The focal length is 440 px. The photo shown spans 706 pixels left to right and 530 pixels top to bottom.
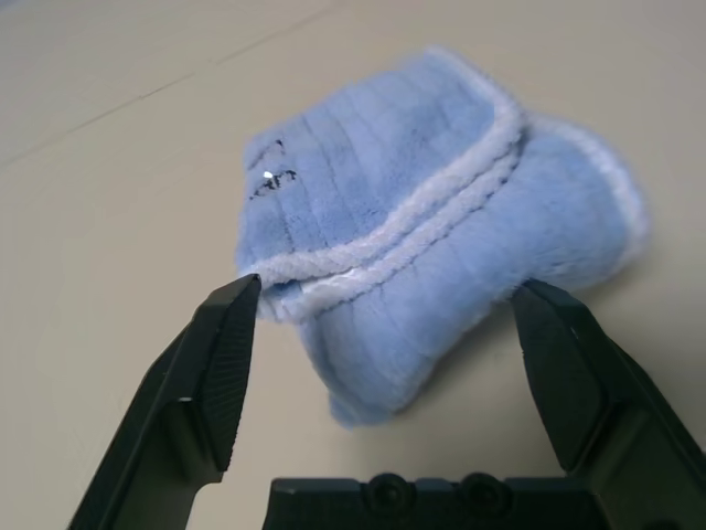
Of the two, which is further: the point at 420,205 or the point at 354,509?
the point at 420,205

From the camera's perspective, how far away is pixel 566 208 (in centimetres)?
13.0

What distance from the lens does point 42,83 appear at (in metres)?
0.384

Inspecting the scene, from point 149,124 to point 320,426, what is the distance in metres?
0.258

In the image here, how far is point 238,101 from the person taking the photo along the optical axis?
311 mm

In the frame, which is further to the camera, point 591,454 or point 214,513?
point 214,513

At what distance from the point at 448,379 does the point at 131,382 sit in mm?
158

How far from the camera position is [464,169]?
0.137 metres

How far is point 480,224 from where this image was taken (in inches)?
5.24

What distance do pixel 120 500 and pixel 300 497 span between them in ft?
0.086

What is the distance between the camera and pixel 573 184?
5.23 inches

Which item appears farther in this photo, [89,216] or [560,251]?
[89,216]

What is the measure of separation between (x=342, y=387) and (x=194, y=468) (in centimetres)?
6.9

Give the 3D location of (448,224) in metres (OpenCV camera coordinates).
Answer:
(0.032, -0.012, 0.136)

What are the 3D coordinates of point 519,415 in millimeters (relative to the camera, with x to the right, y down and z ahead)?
(70, 61, 175)

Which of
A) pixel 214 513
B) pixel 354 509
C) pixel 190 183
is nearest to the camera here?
pixel 354 509

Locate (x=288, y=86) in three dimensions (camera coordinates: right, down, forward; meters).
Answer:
(-0.041, -0.125, 0.304)

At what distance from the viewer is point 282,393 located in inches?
8.06

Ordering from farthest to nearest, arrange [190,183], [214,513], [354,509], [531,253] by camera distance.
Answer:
[190,183] > [214,513] > [531,253] > [354,509]

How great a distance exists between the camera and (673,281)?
0.588ft

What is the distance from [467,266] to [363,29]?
0.245 m

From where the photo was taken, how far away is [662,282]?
18.0cm

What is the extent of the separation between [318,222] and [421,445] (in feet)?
0.341
